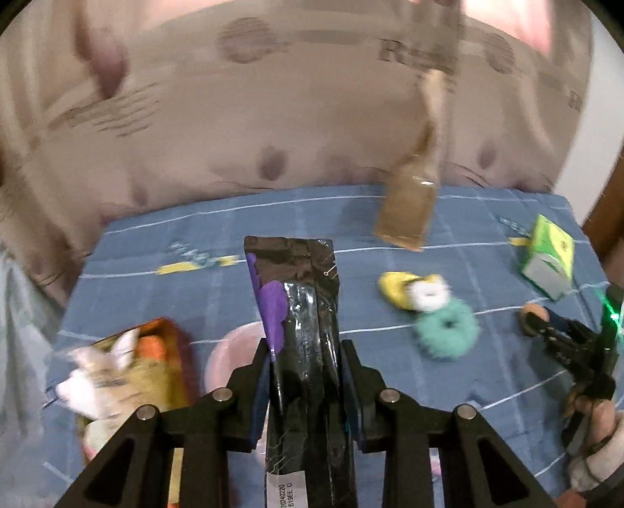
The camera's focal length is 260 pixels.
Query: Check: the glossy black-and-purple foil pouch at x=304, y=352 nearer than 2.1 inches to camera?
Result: No.
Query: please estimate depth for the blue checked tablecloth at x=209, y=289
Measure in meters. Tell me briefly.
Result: From the lens, the blue checked tablecloth at x=209, y=289 is about 0.338 meters away.
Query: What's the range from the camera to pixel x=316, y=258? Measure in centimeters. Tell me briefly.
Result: The camera sees pixel x=316, y=258 at a depth of 12.8 centimeters.
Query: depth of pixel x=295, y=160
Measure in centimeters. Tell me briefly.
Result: The depth of pixel x=295, y=160 is 43.5 centimeters.
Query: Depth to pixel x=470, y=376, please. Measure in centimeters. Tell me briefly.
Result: The depth of pixel x=470, y=376 is 23.4 centimeters.
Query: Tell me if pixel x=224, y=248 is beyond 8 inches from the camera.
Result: Yes.
